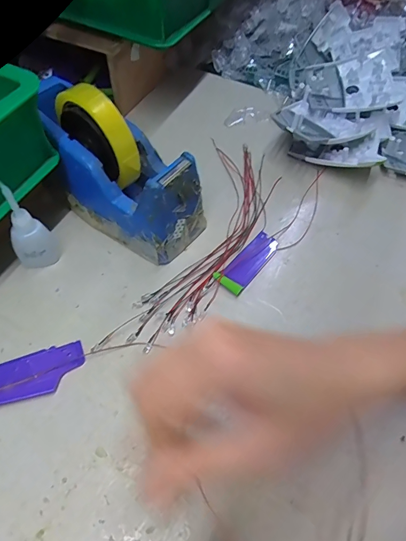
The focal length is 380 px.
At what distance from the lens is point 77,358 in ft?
1.051

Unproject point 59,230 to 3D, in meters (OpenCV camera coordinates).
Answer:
(-0.149, -0.042, 0.399)

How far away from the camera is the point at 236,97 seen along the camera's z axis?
0.518 meters

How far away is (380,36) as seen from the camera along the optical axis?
511mm

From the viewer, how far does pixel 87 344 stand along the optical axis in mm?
327

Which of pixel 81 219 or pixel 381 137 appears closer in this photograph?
pixel 81 219

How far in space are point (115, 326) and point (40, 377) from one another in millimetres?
71

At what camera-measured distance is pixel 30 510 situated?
26.2 cm

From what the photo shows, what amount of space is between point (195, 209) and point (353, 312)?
177 mm

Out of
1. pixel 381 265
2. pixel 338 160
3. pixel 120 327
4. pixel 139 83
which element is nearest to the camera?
pixel 120 327

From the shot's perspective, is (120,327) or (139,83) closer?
(120,327)

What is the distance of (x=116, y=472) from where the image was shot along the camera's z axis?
0.275 metres

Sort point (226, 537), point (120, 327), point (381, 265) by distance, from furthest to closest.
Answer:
1. point (381, 265)
2. point (120, 327)
3. point (226, 537)

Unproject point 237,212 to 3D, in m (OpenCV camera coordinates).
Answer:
(0.038, -0.064, 0.420)

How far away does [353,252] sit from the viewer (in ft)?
1.298

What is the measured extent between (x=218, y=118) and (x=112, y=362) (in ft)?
1.117

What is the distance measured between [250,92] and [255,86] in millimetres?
22

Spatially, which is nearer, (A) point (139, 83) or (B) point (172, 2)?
(B) point (172, 2)

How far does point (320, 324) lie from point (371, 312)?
5.1 cm

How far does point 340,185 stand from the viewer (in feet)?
1.445

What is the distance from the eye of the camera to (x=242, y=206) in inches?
16.69

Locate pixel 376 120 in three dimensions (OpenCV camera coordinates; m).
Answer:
(0.205, -0.178, 0.454)

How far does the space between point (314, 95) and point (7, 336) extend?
436 millimetres
